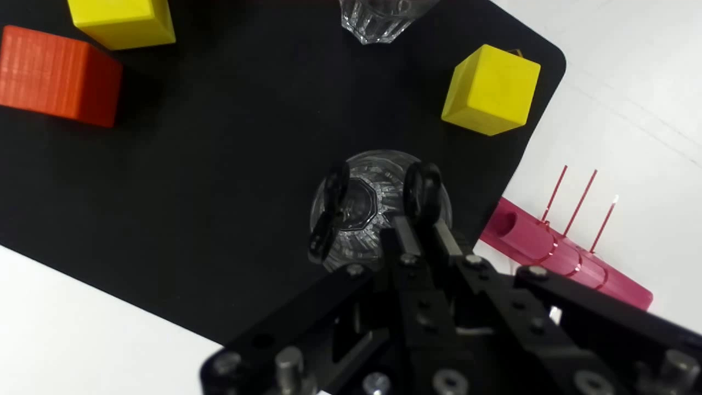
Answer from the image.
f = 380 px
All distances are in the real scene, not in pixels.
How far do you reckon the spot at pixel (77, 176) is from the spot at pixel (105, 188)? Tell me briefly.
Straight line: 2.2 centimeters.
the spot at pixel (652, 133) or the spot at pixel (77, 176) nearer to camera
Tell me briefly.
Going with the spot at pixel (77, 176).
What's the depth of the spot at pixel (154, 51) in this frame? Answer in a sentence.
The depth is 29.3 centimeters.
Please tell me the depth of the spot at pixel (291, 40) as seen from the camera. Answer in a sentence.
It's about 30.8 centimeters away.
